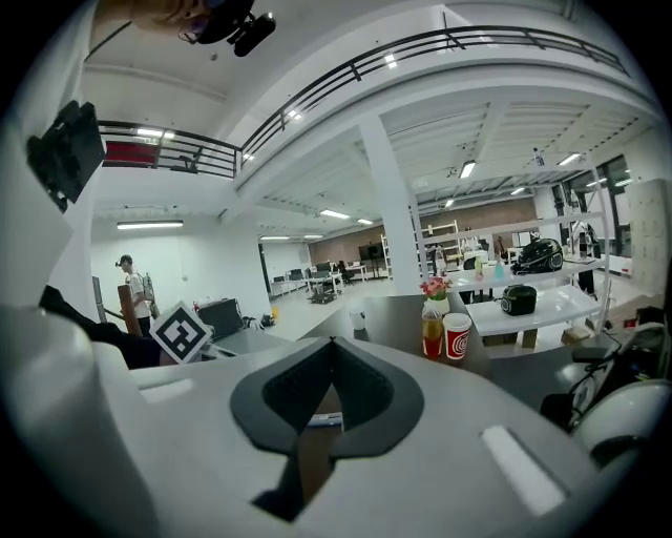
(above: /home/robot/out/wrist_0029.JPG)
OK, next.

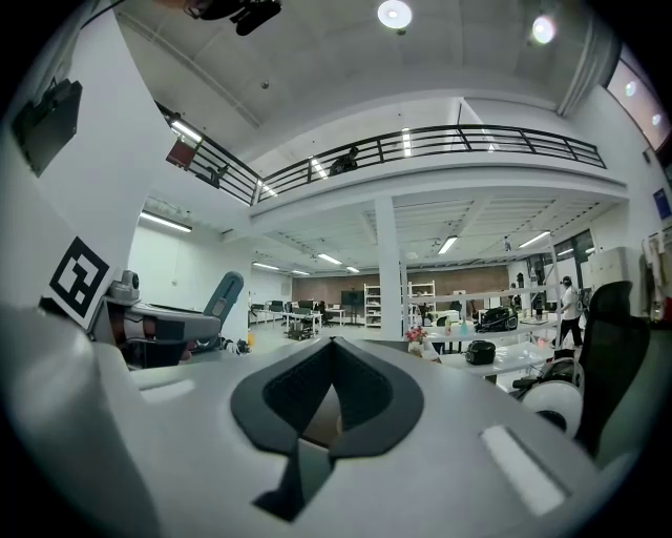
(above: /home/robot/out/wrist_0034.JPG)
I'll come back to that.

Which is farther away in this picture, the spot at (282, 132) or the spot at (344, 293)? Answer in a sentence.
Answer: It's the spot at (344, 293).
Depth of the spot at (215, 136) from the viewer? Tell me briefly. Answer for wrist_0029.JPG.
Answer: Estimated at 2.8 m.
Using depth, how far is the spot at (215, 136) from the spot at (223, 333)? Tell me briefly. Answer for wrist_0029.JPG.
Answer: Just about 4.7 m.
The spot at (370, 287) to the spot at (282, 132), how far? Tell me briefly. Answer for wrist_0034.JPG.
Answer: About 5.6 m apart.
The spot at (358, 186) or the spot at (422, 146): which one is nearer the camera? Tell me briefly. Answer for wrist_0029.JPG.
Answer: The spot at (422, 146), I think.
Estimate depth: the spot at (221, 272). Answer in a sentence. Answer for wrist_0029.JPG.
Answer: That's 3.0 m.
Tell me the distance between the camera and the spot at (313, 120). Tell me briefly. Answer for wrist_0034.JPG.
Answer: 2.7 m.
